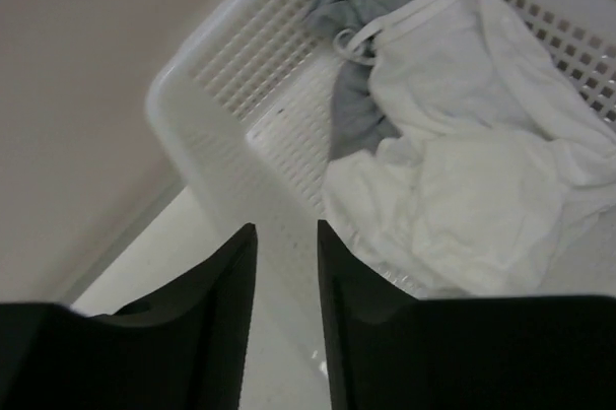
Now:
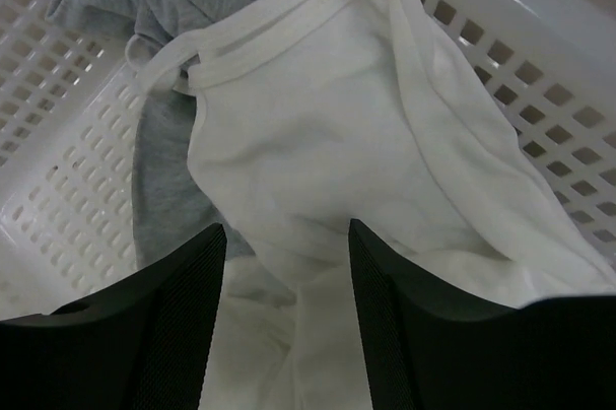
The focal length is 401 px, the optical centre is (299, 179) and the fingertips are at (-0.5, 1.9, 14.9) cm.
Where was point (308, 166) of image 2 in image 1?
[434, 80]
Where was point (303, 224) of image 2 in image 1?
[430, 111]
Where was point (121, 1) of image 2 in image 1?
[339, 13]
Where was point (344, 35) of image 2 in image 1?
[457, 12]
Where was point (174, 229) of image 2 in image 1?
[352, 132]
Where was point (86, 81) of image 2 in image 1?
[306, 62]
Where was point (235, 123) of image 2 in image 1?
[397, 60]
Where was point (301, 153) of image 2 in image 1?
[431, 74]
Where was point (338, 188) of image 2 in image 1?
[449, 90]
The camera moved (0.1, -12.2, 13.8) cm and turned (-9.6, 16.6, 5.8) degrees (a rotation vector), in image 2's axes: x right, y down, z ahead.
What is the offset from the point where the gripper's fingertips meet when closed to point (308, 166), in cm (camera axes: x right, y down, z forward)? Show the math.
Same point in image 1: (434, 80)
Lens distortion: small
Without the rotation = (434, 80) rotated by (9.6, -16.6, -5.8) degrees = (303, 4)
Parallax in y = 4 - 166 = -162 px
Pixels from centre = 4 - 179 = -175 px
Depth = (focal length * move down - pixels from centre * move ahead) / parallax = (401 * (-12.2) - (-175) * 13.8) / (-162) = (-4892.2 - (-2415)) / (-162) = -2477.2 / (-162) = 15.3 cm
Right of the camera = (x - centre x) * depth / focal length = (308 - 299) * 15.3 / 401 = 0.3 cm
Down from the camera = (y - centre y) * depth / focal length = (166 - 179) * 15.3 / 401 = -0.5 cm
From the fingertips = (right, down, depth) - fingertips = (0.3, -0.5, 15.3) - (-0.5, 1.9, 14.9) = (0.8, -2.4, 0.4) cm
Between the fingers? no
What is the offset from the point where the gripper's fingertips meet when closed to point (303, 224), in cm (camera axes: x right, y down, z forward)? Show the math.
Same point in image 1: (430, 111)
Lens distortion: small
Without the rotation = (430, 111) rotated by (9.6, -16.6, -5.8) degrees = (302, 37)
Parallax in y = 37 - 224 = -187 px
Pixels from centre = 37 - 179 = -142 px
Depth = (focal length * move down - pixels from centre * move ahead) / parallax = (401 * (-12.2) - (-142) * 13.8) / (-187) = (-4892.2 - (-1959.6)) / (-187) = -2932.6 / (-187) = 15.7 cm
Right of the camera = (x - centre x) * depth / focal length = (303 - 299) * 15.7 / 401 = 0.2 cm
Down from the camera = (y - centre y) * depth / focal length = (224 - 179) * 15.7 / 401 = 1.8 cm
From the fingertips = (right, down, depth) - fingertips = (0.2, 1.8, 15.7) - (-0.5, 1.9, 14.9) = (0.7, -0.1, 0.8) cm
Between the fingers? maybe
